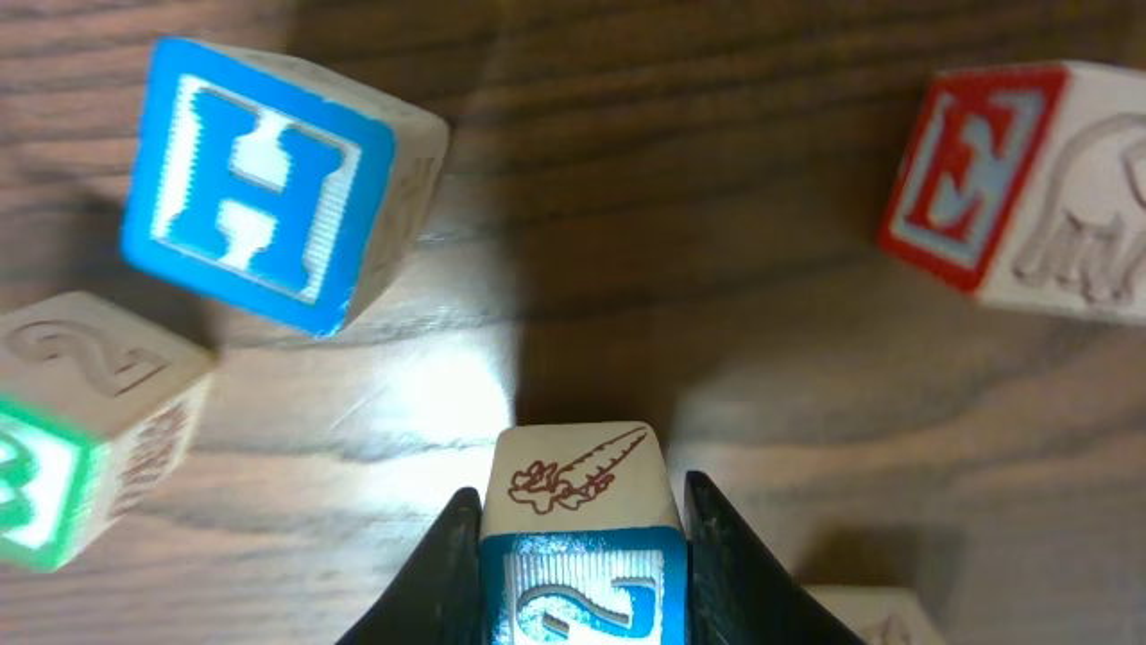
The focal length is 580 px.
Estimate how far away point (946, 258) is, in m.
0.08
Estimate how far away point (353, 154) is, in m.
0.07
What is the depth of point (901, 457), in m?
0.12
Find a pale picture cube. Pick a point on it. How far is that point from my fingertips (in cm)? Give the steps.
Where the fingertips would meet: pixel (566, 533), depth ≈ 9.5 cm
Pale picture cube: pixel (104, 378), depth ≈ 9.6 cm
Ahead = object depth − fingertip depth = 9.6 − 9.5 = 0.1 cm
Right of the fingertips ≈ -7.7 cm
Down from the fingertips ≈ -2.5 cm
Total distance = √(ahead² + right² + down²) = √(0.1² + (-7.7)² + (-2.5)²) = 8.1 cm
